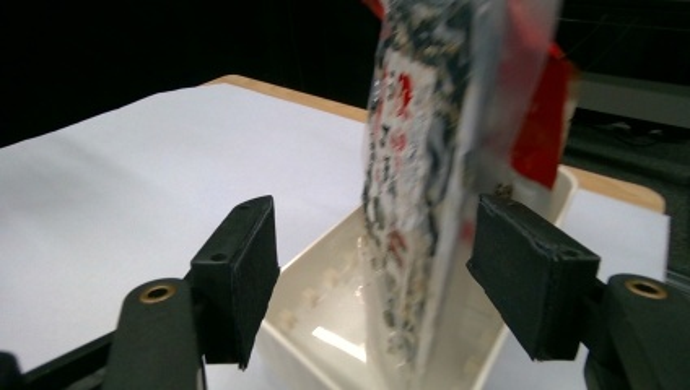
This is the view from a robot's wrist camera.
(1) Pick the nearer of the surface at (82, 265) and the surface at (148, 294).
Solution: surface at (148, 294)
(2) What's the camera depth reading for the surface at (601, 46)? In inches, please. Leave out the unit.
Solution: 61.4
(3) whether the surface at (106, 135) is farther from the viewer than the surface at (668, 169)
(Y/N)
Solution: N
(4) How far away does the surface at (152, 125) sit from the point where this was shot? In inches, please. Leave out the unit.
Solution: 22.0
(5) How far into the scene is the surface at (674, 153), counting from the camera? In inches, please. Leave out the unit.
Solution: 64.1
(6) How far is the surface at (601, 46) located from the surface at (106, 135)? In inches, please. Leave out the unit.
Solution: 75.1
